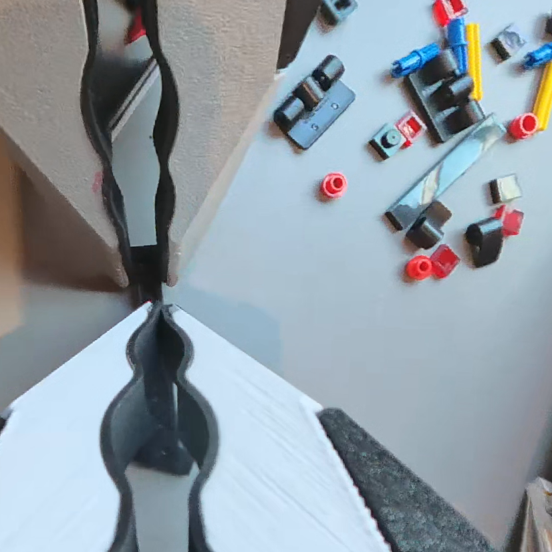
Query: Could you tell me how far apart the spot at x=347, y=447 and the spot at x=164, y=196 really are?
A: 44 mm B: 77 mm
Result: B
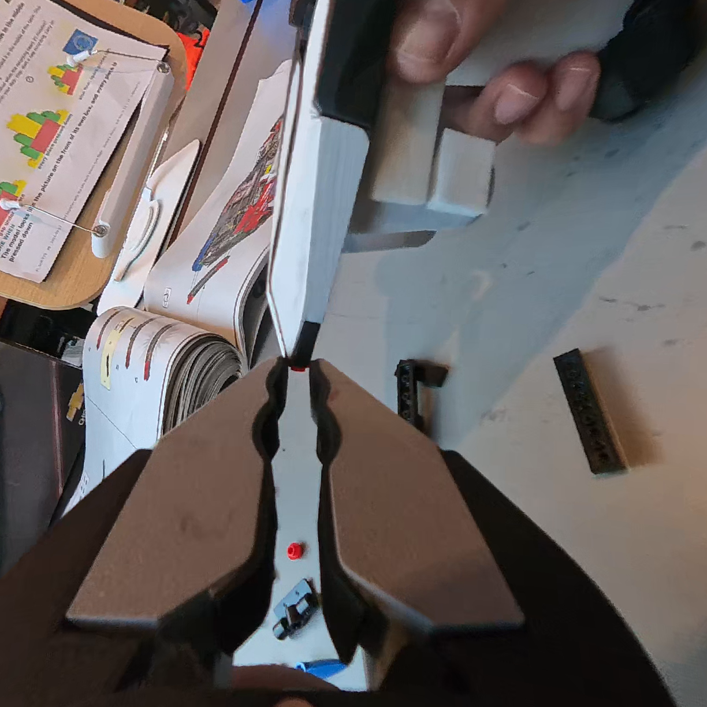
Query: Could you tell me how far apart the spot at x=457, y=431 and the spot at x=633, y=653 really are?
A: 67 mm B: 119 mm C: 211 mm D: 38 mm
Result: B
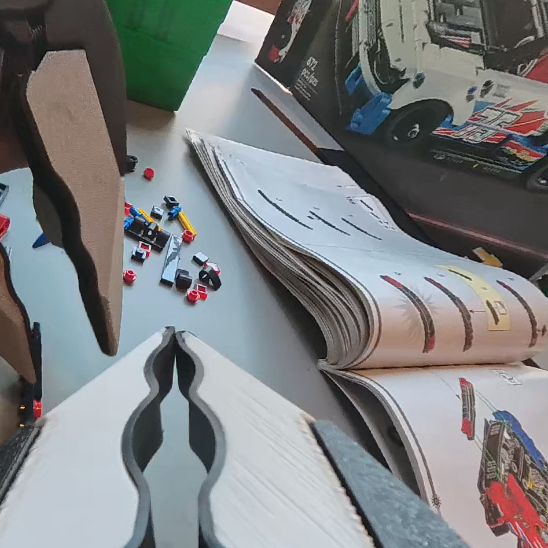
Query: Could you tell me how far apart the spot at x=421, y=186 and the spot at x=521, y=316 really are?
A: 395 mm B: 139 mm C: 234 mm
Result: C
